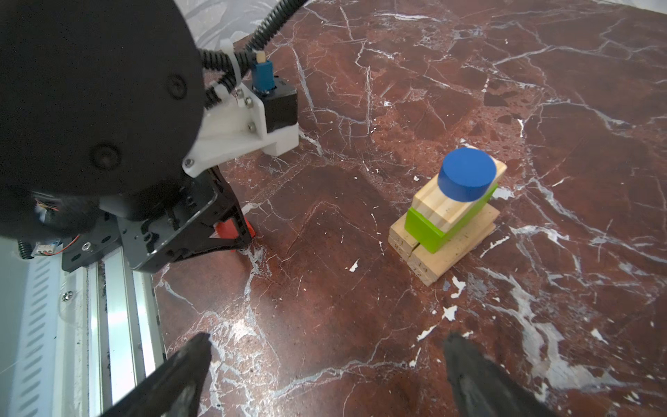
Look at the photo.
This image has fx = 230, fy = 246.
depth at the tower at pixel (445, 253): 0.181 meters
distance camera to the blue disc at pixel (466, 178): 0.142 meters
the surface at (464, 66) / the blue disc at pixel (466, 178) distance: 0.277 meters
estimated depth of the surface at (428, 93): 0.316 meters
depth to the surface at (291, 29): 0.483 meters
